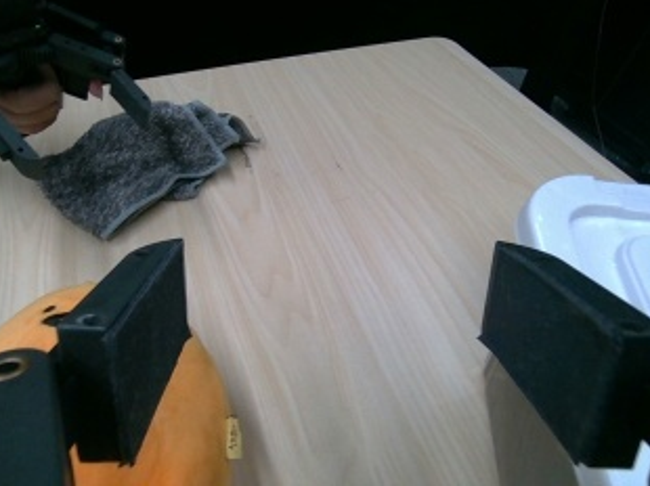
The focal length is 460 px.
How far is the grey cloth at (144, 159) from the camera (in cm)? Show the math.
Physical size ≈ 17.1 cm
Edges: (53, 204), (234, 116)
Size in pixels = √((234 - 53)² + (204 - 116)²) = 201 px
Distance from the camera = focal length × physical size / size in pixels = 460 × 17.1 / 201 = 39.1 cm
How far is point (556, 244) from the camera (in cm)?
18.8
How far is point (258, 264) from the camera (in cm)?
35.1
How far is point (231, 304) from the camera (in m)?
0.33
